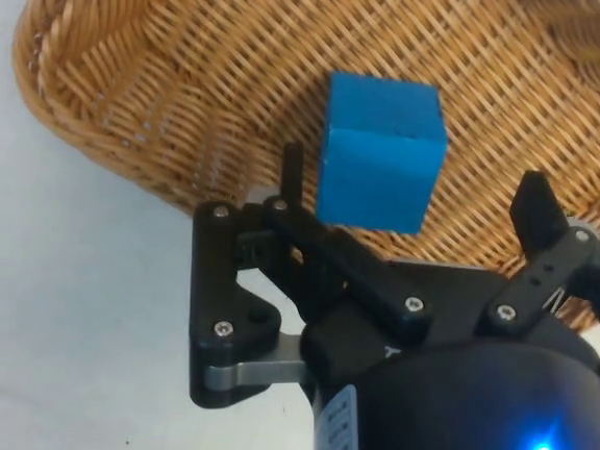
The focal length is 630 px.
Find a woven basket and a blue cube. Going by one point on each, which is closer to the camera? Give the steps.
Woven basket: at (183, 94), depth ~ 29.0 cm
Blue cube: at (385, 134), depth ~ 22.8 cm
Comparison: 22.8 < 29.0
Answer: blue cube
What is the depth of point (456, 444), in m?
0.10
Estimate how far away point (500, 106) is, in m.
0.31
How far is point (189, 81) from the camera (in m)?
0.29
